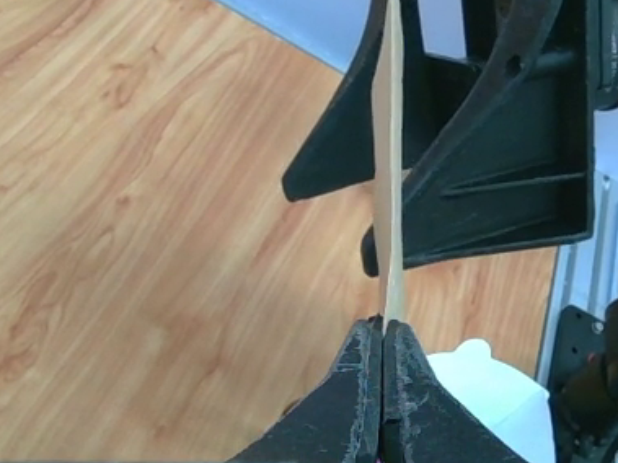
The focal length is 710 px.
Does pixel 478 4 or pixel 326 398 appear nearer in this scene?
pixel 326 398

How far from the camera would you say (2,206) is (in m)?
0.525

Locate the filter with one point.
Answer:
(393, 132)

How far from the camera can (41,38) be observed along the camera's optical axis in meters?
0.621

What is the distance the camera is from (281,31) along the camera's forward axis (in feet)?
2.503

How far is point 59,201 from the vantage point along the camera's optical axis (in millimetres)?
542

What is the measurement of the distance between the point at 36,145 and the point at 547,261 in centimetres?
46.6

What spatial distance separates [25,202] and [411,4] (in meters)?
0.339

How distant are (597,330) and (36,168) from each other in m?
0.497

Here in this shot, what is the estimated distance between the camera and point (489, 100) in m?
0.220

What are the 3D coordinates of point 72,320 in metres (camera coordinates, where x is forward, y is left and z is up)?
(0.495, 0.158, -0.061)

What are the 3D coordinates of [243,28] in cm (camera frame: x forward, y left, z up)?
(71.5, 6.2, 20.0)

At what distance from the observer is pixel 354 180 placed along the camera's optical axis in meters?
0.329

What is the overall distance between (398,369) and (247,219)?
0.483 m

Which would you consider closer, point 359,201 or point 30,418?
point 30,418

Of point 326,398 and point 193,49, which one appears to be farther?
point 193,49

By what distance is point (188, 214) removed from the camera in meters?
0.573

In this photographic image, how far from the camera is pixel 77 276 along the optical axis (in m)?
0.513
